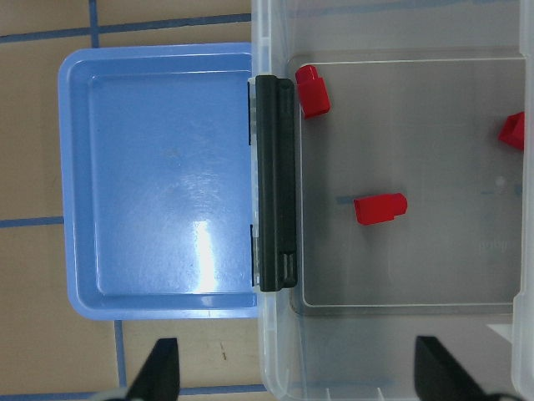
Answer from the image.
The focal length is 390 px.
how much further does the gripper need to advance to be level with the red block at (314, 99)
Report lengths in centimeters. 31.1
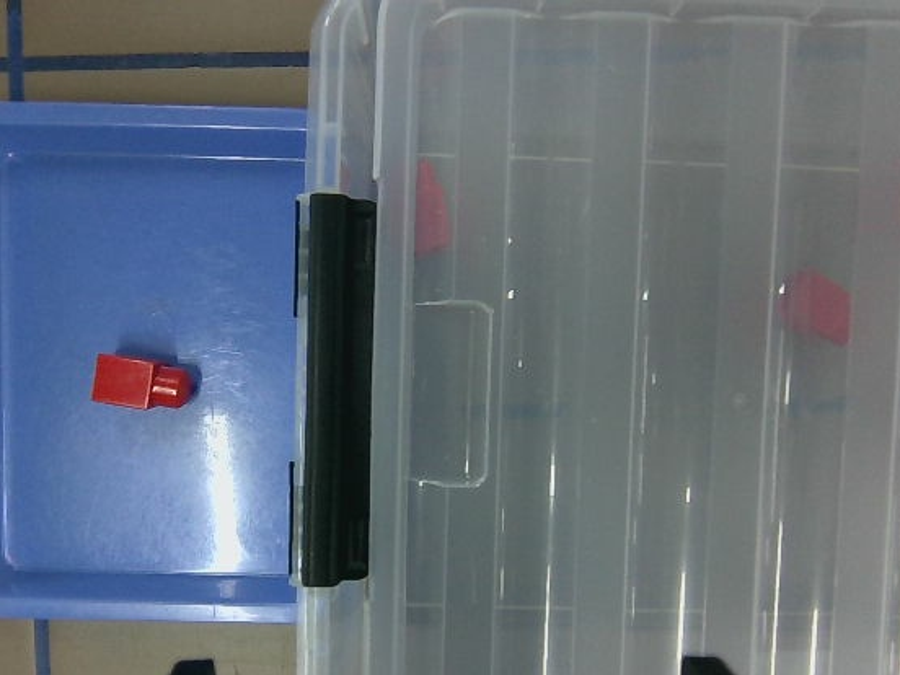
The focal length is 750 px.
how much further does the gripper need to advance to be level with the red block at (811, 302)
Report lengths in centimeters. 19.3
